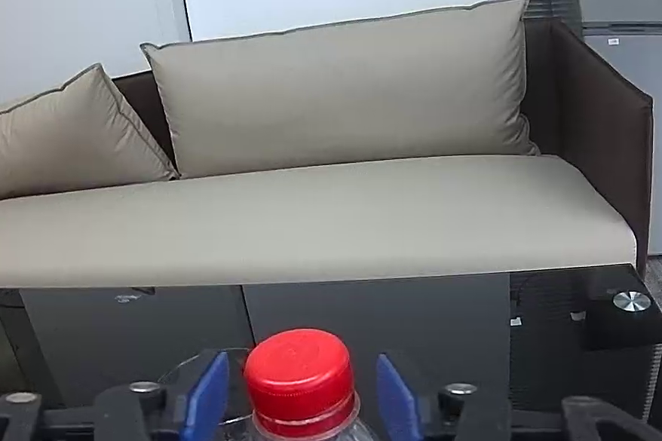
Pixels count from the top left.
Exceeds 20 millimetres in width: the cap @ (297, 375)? yes
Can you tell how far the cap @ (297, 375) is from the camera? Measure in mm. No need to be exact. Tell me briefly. 174 millimetres, roughly.
